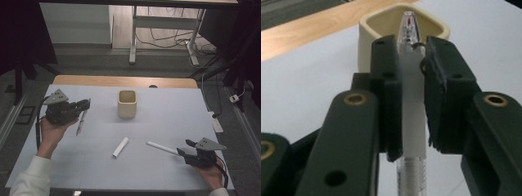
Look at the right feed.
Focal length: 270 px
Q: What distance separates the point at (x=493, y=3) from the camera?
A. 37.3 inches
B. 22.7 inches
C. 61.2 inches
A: B.
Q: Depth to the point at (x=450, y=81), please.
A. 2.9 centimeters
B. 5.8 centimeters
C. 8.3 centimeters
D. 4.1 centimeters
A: C.
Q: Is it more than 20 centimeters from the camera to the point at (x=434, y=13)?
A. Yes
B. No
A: A.
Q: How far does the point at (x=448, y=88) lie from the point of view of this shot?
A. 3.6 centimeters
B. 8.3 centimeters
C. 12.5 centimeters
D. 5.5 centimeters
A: B.
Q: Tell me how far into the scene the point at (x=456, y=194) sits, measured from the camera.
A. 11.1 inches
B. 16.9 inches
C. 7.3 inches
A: A.
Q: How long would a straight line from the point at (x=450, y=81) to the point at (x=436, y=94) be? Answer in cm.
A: 1.0 centimeters
